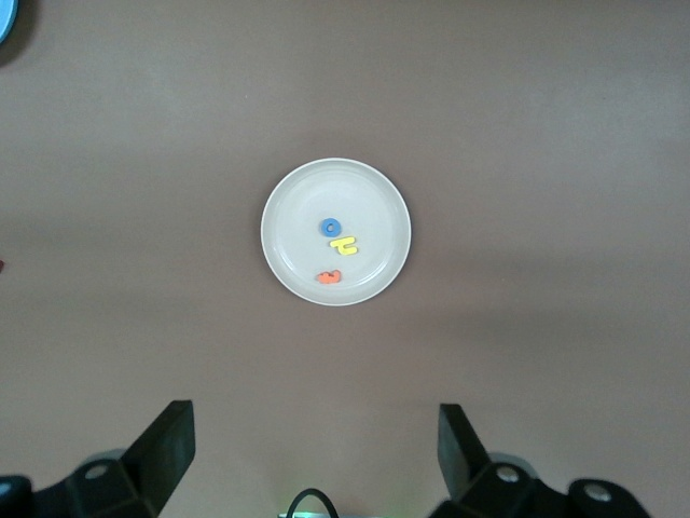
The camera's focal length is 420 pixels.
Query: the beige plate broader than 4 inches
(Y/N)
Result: Y
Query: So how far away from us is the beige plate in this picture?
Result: about 21.9 inches
